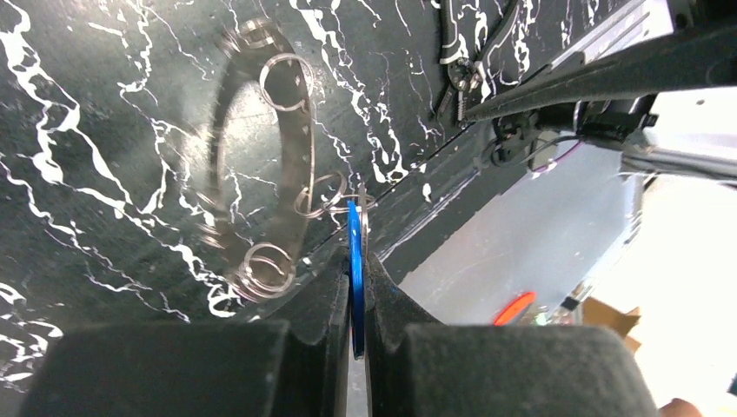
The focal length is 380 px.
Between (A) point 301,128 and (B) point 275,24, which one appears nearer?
(B) point 275,24

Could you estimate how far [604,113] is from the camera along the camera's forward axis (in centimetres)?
42.5

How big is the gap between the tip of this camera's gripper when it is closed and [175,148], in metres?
0.20

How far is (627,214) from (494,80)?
23.89 inches

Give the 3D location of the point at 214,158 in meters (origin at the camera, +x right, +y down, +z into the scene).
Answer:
(-0.117, -0.043, 0.299)

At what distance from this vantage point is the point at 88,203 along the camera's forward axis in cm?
25.9

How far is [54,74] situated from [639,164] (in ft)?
2.90

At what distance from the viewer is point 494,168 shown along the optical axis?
51.1cm

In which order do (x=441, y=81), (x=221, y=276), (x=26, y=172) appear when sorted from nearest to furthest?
(x=26, y=172)
(x=221, y=276)
(x=441, y=81)

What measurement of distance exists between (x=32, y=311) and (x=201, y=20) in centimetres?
23.7

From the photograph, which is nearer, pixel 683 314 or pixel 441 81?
pixel 441 81

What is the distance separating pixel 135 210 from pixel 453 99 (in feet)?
1.10

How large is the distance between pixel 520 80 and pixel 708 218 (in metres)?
2.50

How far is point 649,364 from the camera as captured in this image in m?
1.96

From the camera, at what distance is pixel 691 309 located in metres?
2.02

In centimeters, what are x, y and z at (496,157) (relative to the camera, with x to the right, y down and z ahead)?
(18.1, -7.3, 50.2)

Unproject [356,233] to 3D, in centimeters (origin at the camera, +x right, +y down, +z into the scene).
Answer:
(-0.1, 0.7, 11.6)

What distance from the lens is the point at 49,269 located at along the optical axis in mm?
258

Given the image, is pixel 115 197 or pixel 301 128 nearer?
pixel 115 197

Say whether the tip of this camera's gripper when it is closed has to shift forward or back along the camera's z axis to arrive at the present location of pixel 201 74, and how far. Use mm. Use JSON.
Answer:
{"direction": "forward", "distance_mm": 125}

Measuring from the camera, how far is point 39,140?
0.23 meters

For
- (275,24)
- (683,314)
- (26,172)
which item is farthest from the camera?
(683,314)

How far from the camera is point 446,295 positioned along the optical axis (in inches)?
21.19

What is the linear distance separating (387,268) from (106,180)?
0.970ft

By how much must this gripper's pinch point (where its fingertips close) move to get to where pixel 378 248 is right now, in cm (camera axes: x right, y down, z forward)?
(2.2, 2.5, 28.7)

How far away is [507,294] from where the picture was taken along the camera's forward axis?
642 millimetres

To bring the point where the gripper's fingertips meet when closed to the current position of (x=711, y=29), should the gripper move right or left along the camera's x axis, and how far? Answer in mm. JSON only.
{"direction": "right", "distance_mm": 98}
